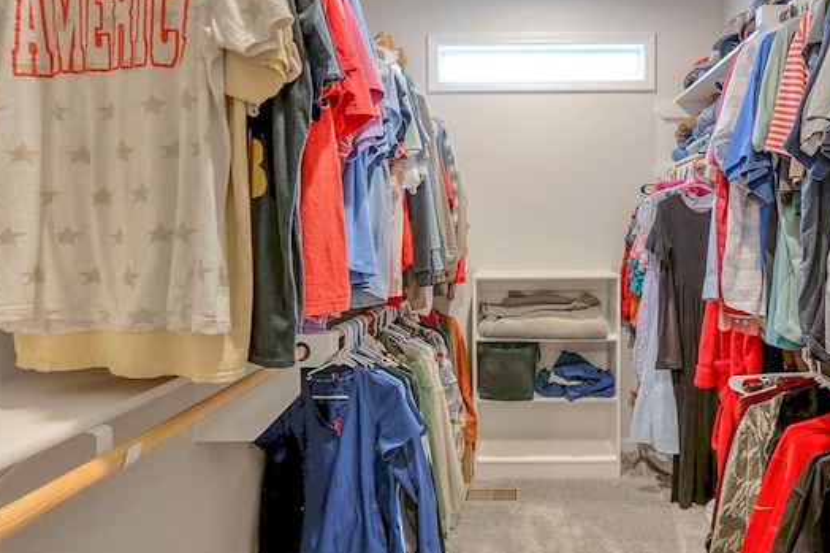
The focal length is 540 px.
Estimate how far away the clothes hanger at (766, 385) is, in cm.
149.5
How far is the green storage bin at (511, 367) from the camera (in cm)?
266.0
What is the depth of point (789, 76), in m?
1.157
